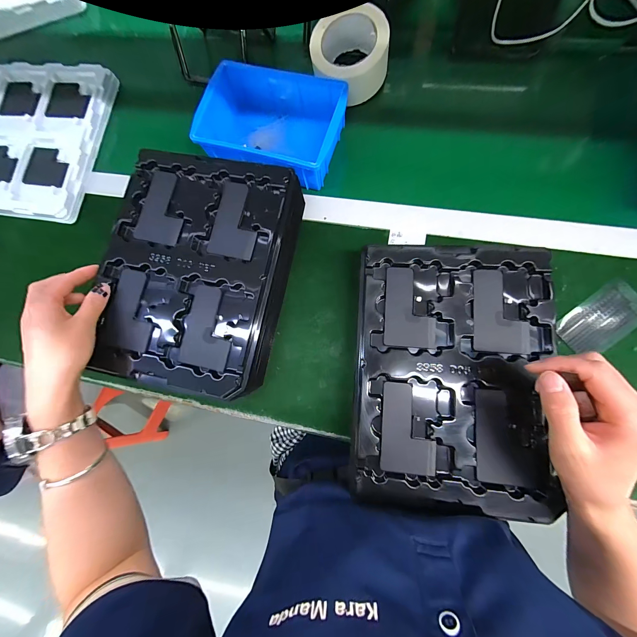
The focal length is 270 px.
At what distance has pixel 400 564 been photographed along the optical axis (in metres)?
0.202

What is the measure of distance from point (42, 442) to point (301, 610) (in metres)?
0.273

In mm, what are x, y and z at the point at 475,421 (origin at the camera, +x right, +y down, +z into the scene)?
(173, 113, 302)

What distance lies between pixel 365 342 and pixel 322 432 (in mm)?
142

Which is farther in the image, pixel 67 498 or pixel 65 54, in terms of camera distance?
pixel 65 54

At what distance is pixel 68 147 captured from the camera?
47.0 cm

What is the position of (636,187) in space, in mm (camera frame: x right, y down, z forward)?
(434, -179, 375)

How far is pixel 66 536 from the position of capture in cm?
27.2

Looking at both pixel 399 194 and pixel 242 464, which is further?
pixel 242 464

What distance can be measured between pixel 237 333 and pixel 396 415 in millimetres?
206

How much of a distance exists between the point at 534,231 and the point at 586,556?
366 mm

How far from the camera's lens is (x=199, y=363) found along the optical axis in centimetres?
32.7

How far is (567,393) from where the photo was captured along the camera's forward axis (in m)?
0.211

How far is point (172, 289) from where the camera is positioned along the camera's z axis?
335 mm

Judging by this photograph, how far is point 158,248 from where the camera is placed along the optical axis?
34.3cm

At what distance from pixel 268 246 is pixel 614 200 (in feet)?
1.627

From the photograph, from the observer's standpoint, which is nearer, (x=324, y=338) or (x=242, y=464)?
(x=324, y=338)

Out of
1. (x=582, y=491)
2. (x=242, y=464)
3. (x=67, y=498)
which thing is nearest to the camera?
(x=582, y=491)

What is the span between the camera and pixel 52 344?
0.898 ft

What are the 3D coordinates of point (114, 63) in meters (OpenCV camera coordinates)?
(-0.372, -0.465, 0.501)

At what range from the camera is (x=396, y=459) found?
30.2 centimetres

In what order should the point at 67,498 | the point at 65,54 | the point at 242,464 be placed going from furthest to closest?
1. the point at 242,464
2. the point at 65,54
3. the point at 67,498

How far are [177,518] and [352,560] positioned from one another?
3.576ft
